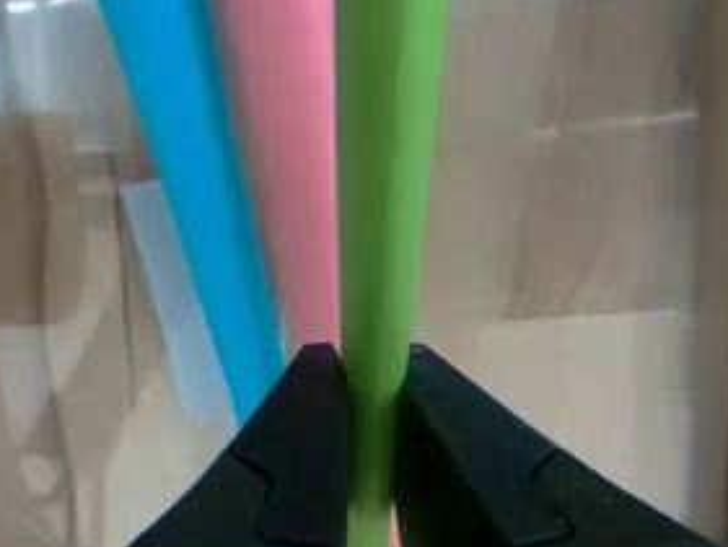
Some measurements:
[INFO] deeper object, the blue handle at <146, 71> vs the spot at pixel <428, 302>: spot at pixel <428, 302>
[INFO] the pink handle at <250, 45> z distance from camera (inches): 5.0
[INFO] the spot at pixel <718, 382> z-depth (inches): 6.7
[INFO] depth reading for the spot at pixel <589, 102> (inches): 5.9
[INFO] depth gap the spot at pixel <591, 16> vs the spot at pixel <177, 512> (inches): 3.2
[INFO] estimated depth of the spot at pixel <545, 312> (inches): 6.3
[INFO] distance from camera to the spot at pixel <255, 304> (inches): 5.5
